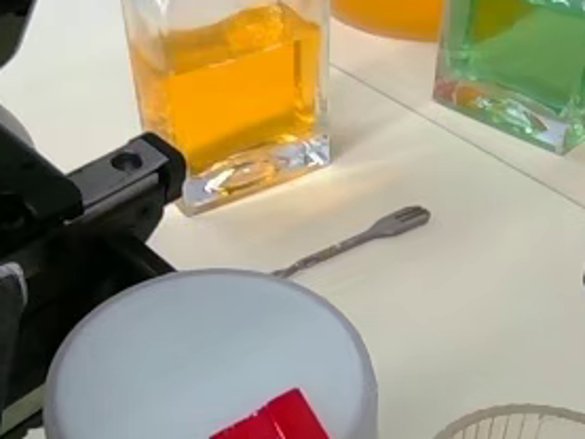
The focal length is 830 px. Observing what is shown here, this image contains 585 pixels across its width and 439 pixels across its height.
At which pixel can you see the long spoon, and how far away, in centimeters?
[353,239], 41.1 centimeters

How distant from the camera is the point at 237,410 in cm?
9.6

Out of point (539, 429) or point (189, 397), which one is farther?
point (539, 429)

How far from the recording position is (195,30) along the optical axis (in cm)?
38.7

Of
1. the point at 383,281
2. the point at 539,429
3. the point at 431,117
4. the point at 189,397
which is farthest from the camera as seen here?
the point at 431,117

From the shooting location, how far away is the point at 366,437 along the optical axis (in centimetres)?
9.8

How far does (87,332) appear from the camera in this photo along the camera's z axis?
0.11 metres

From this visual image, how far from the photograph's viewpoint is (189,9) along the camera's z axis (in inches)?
15.12

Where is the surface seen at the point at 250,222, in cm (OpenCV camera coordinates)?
(-2.2, 0.2, 42.3)

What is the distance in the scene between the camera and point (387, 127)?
0.49m

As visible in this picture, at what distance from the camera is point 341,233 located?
0.42 m

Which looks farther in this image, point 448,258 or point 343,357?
point 448,258

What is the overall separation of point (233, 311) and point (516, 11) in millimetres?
373

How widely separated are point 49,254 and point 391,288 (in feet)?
0.86

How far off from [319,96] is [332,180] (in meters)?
0.05

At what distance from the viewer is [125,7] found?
39.8 cm

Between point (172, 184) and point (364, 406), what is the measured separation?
81mm

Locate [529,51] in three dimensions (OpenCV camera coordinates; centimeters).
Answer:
(12.3, -8.8, 44.8)
